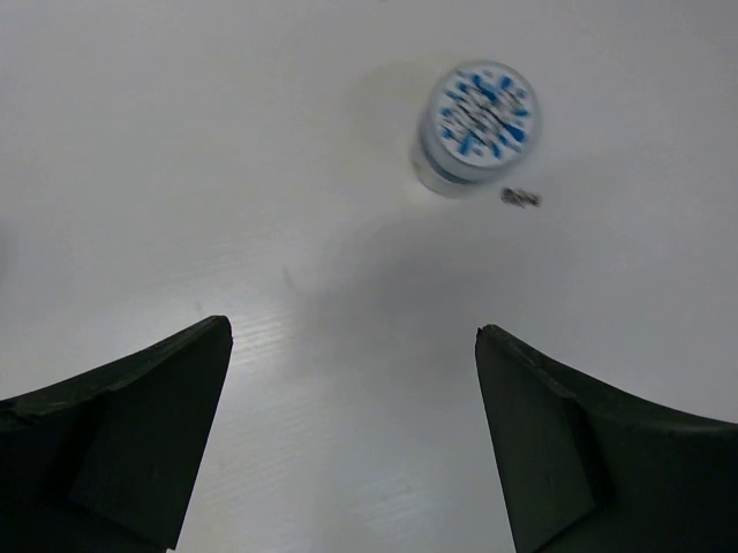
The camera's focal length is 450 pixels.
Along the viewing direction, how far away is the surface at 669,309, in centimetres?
Roughly 32.3 cm.

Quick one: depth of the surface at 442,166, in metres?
Roughly 0.267 m.

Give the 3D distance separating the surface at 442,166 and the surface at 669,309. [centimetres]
Roughly 20.2 cm.

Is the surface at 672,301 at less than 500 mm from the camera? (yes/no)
Yes.

